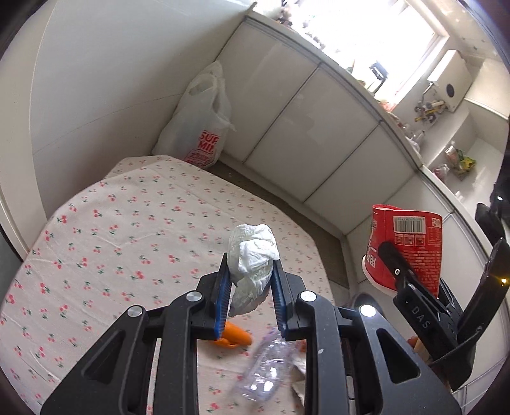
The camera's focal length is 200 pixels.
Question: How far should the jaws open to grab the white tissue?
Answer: 23 millimetres

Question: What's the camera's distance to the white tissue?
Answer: 108 millimetres

